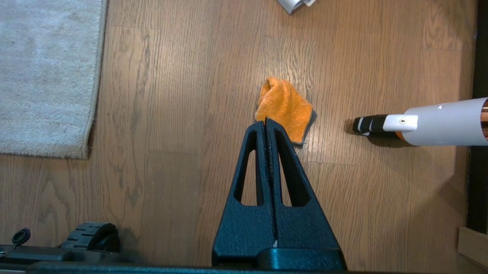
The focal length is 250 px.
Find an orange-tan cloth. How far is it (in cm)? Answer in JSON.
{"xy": [283, 107], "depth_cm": 54.6}
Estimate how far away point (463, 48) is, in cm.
60.4
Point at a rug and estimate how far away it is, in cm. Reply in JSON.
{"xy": [51, 29], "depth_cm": 60.1}
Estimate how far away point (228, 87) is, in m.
0.595
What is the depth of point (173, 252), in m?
0.581
